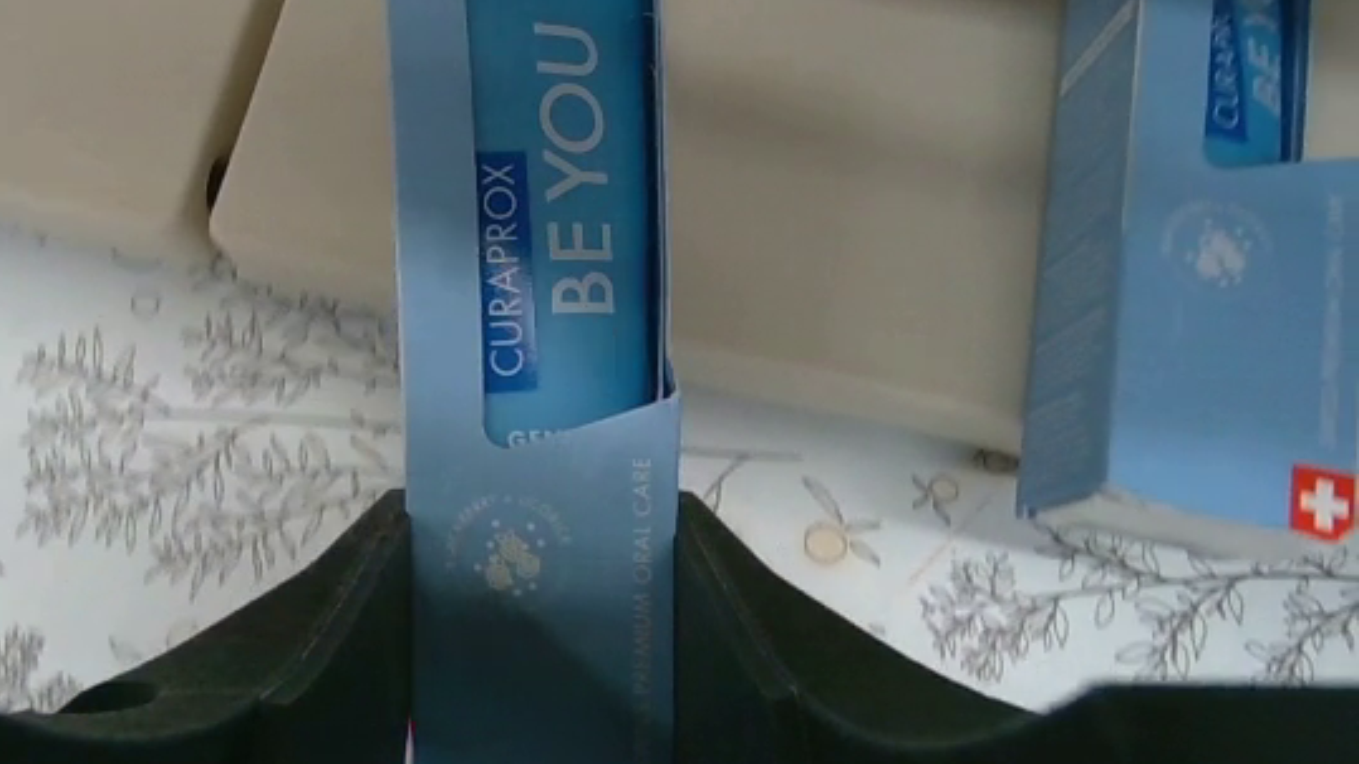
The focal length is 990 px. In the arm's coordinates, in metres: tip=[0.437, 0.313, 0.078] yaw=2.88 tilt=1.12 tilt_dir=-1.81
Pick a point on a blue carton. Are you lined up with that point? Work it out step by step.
Blue carton: pixel (528, 202)
Going straight down, the gripper lands at: (543, 516)
Offset right in the image ≈ 0.000 m
Offset up in the image ≈ 0.036 m
Image right, in the arm's axes = (cos(yaw), sin(yaw)) = (cos(2.88), sin(2.88)) = (-0.966, 0.259)
Image up, in the arm's axes = (-sin(yaw), cos(yaw)) = (-0.259, -0.966)
Move = offset right × image right + offset up × image up = 0.000 × (-0.966, 0.259) + 0.036 × (-0.259, -0.966) = (-0.009, -0.035) m
New position = tip + move = (0.437, 0.313) + (-0.009, -0.035) = (0.428, 0.278) m
Distance to move = √((-0.009)² + (-0.035)²) = 0.036 m
Lined up (within 0.02 m)? 0.036 ≥ 0.02, so no
